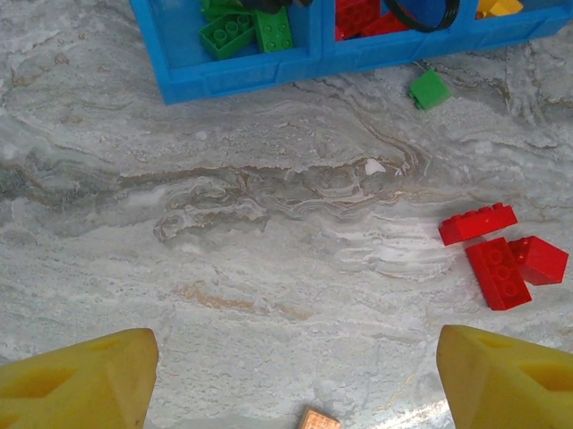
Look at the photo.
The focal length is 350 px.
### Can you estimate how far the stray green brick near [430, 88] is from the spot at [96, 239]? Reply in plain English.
Roughly 36.8 centimetres.

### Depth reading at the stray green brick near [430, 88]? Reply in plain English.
Around 37.8 centimetres.

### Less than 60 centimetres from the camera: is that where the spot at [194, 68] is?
yes

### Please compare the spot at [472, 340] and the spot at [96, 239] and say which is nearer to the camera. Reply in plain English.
The spot at [472, 340], I think.

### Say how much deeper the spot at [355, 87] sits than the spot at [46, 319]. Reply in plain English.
Depth difference is 10.1 centimetres.

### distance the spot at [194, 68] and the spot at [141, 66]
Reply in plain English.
The distance is about 9.5 centimetres.

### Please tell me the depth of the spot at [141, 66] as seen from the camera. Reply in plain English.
Looks like 36.7 centimetres.

